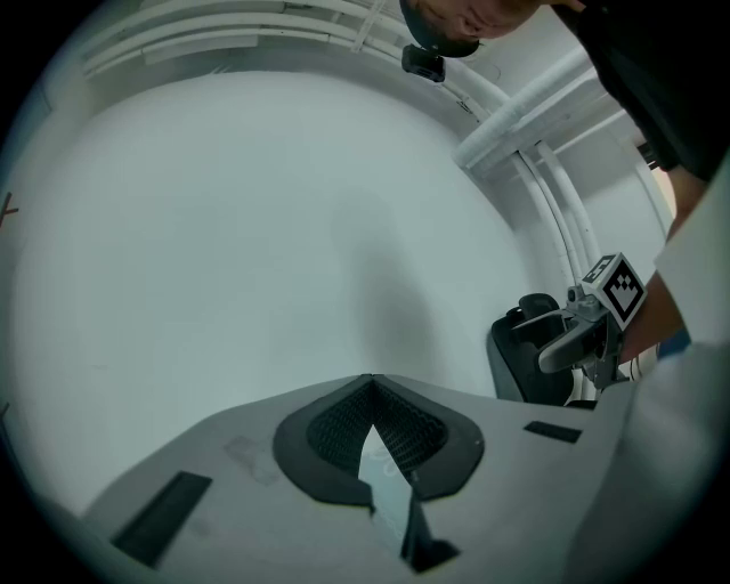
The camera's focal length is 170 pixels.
Looking at this photo, would you say the spot at pixel (x=460, y=207) is nearer to the camera than the spot at pixel (x=276, y=169)? Reply YES or NO.
Answer: NO
depth from camera for the spot at pixel (x=303, y=197)
Measure in inches.
Answer: From where the picture was taken, the spot at pixel (x=303, y=197) is about 17.0 inches away.
The spot at pixel (x=429, y=192) nearer to the lens than the spot at pixel (x=449, y=181)? Reply YES or NO.
Answer: YES
Which is closer: the spot at pixel (x=489, y=193), the spot at pixel (x=436, y=298)?
Answer: Of the two, the spot at pixel (x=489, y=193) and the spot at pixel (x=436, y=298), the one nearest the camera is the spot at pixel (x=436, y=298).
